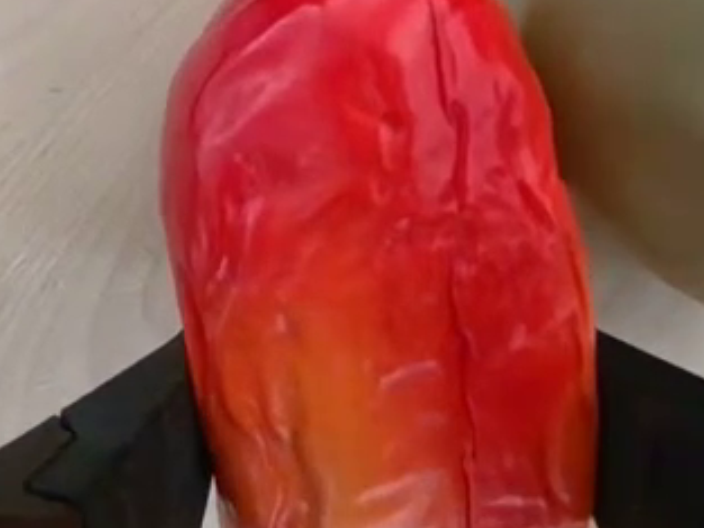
### What is the distance between the camera and point x=475, y=457? Measure in centimeters. Say it as you would aloud.
eight centimetres

### What distance is the long red-orange fruit at x=268, y=497 from the camera at? Measure in centimeters. Say it as you would aloud.
eight centimetres

### Point x=295, y=131 or point x=138, y=261, which one's closer?
point x=295, y=131

### Would you say point x=39, y=360 is behind point x=576, y=126, depth-wise, from the camera's view? Return a boolean.
true

### How far away does point x=154, y=495 sit from the point where this was shot? Measure in centimeters. Say it as you would aloud.
seven centimetres

### how far apart the long red-orange fruit at x=268, y=497 and point x=39, y=360
Measure in centimeters. Say it as you would aloud.
eight centimetres

